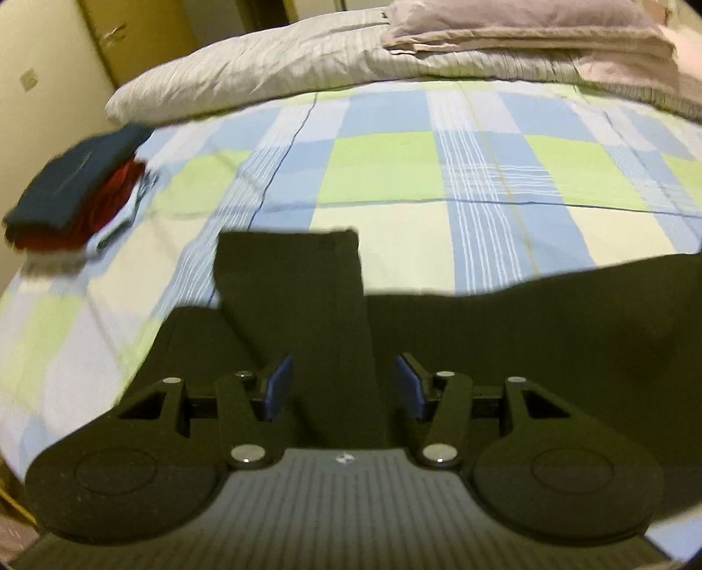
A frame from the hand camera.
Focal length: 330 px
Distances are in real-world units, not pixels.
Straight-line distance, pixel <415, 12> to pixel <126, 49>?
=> Roughly 1600 millimetres
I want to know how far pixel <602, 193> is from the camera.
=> Roughly 310 millimetres
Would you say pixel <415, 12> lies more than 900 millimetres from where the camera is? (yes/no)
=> No
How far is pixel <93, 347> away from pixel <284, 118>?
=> Roughly 493 millimetres
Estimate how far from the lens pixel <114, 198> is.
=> Roughly 415 millimetres
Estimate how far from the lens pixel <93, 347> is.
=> Roughly 281 millimetres
